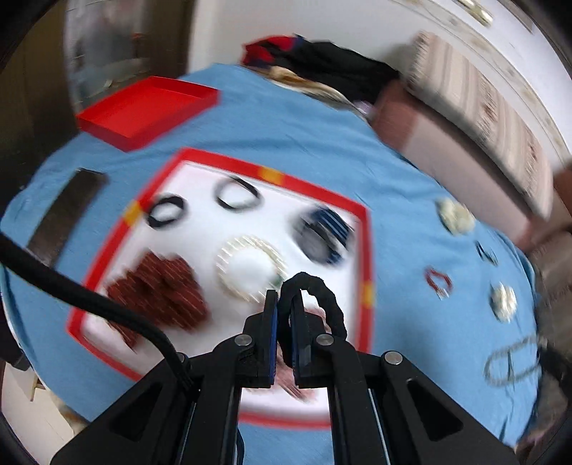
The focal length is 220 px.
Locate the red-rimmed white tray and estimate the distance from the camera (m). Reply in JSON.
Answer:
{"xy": [315, 188], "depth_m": 0.277}

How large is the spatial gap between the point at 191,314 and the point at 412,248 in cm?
32.0

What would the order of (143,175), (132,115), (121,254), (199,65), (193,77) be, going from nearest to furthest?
(121,254) < (143,175) < (132,115) < (193,77) < (199,65)

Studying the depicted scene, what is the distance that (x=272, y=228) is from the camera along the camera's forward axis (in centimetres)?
24.8

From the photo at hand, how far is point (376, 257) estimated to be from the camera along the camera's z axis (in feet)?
0.909

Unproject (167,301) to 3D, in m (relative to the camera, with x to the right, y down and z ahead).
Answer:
(-0.093, 0.049, 0.151)

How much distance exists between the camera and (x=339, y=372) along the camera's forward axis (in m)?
0.062

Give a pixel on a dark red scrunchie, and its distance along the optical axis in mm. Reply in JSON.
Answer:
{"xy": [161, 290], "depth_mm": 152}

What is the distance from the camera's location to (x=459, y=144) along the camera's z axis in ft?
1.431

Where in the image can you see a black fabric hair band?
[322,297]

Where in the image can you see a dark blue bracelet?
(324, 233)

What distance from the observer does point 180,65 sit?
2.250 ft

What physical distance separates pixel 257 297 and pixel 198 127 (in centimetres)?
31.2

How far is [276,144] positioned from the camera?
34.0 centimetres

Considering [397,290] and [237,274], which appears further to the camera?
[397,290]

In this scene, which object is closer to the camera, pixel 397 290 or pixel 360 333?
pixel 360 333

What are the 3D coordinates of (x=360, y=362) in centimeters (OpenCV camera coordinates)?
(2.8, 4.6, 6.9)

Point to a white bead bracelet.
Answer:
[250, 268]

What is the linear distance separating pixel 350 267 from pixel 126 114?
1.675 ft

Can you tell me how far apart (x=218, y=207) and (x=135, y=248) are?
0.347 feet

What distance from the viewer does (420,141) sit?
48.1 cm

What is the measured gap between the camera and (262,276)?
0.211 m
